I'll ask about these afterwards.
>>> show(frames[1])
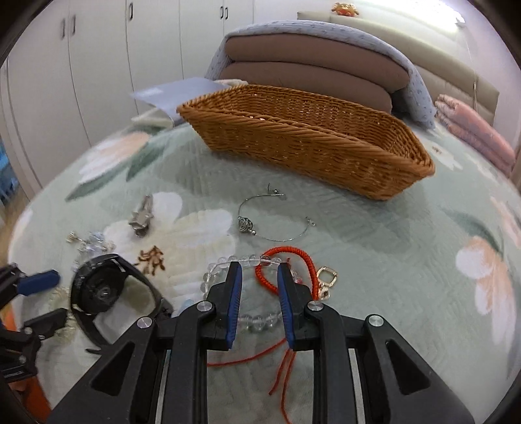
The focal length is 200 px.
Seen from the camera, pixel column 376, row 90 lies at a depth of 444mm.
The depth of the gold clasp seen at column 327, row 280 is 127mm.
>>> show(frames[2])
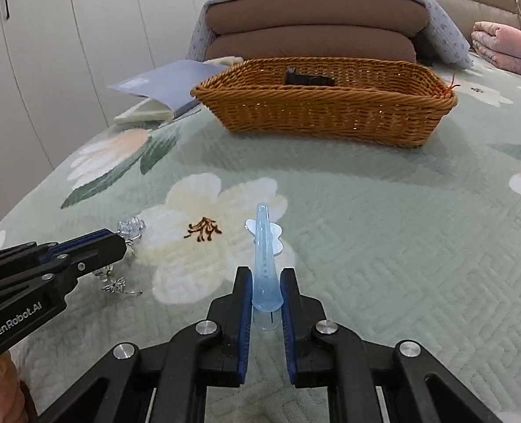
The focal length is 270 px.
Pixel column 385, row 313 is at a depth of 127mm.
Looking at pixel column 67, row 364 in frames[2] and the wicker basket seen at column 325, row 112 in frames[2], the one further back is the wicker basket seen at column 325, row 112 in frames[2].
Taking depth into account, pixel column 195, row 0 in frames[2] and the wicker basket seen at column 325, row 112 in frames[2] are 1788mm apart.
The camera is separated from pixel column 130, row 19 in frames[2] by 1010mm.
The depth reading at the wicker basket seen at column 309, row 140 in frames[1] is 153mm.
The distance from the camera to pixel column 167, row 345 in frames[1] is 63mm.
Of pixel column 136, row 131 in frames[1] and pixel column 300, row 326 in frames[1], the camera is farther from pixel column 136, row 131 in frames[1].
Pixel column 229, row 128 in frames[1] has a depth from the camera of 185mm.
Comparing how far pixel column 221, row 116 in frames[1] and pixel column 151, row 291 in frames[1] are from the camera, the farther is pixel column 221, row 116 in frames[1].
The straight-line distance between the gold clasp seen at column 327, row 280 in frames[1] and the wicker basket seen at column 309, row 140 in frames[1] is 110mm.
